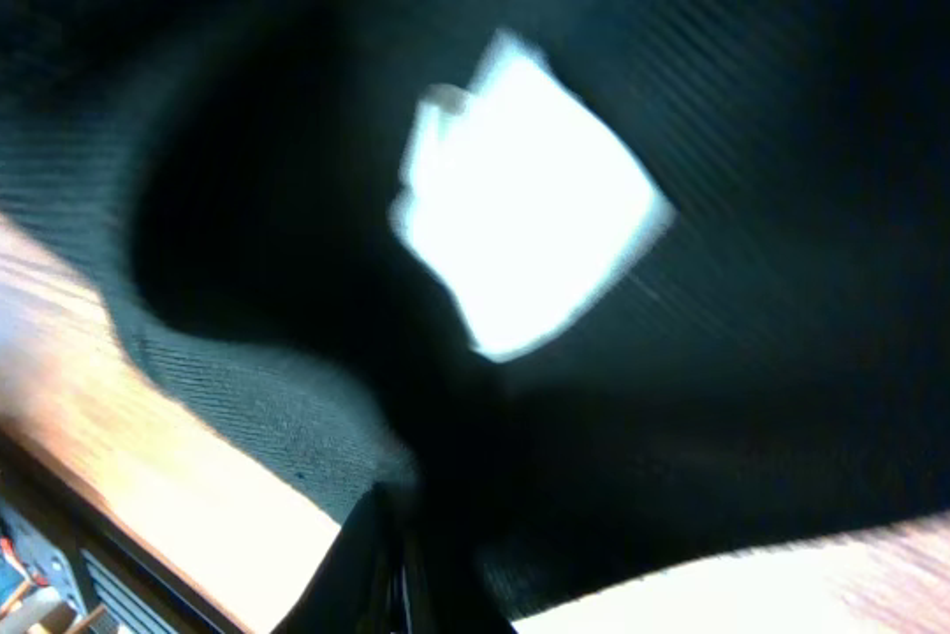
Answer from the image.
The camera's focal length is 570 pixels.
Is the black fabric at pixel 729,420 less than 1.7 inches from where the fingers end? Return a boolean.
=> false
